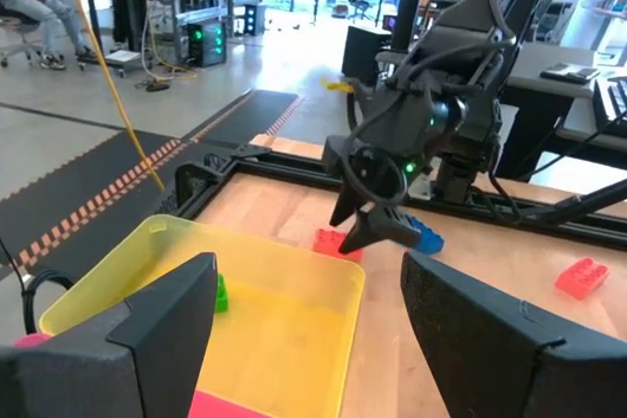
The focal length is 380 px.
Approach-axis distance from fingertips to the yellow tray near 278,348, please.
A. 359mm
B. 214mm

B. 214mm

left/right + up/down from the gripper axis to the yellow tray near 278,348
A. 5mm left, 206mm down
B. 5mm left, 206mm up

A. 5mm left, 206mm down

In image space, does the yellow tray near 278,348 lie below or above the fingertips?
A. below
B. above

A. below

